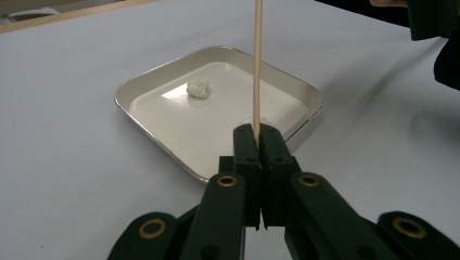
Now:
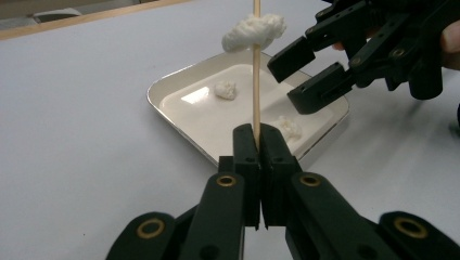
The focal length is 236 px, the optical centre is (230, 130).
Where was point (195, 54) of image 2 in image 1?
[169, 53]
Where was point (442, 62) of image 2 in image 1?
moved
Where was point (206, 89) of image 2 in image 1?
[179, 88]
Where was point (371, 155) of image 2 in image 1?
[345, 150]
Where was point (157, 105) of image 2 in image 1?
[126, 108]
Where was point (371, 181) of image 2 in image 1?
[344, 177]
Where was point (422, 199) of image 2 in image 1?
[393, 193]
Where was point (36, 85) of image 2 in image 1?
out of view
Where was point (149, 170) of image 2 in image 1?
[115, 176]
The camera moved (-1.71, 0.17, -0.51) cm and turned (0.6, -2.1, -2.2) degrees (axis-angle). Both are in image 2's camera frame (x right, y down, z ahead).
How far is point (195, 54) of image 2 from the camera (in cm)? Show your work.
Match in image 1: (169, 53)
Lens distortion: small
With the camera's turn undone = (169, 53) rotated by (-0.6, 2.1, 2.2) degrees = (181, 54)
Shift in x = 181 - 195 = -14 px
Pixels from centre = 181 - 230 = -49 px
Depth = (focal length × move right - pixels from centre × move ahead) / shift = (236 × (-1.71) - (-49) × (-0.51)) / (-14) = (-403.56 - 24.99) / (-14) = -428.55 / (-14) = 30.6 cm
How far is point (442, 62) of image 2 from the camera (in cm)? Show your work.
Match in image 1: it moved, so can't triangulate
Estimated depth ≈ 17.9 cm
